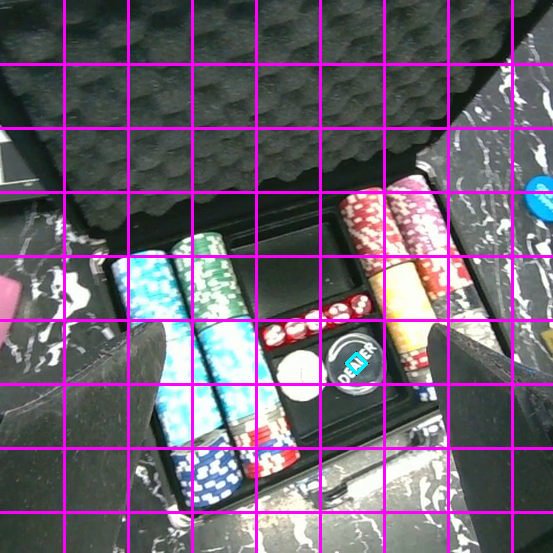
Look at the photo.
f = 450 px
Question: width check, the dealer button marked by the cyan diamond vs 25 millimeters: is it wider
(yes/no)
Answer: yes

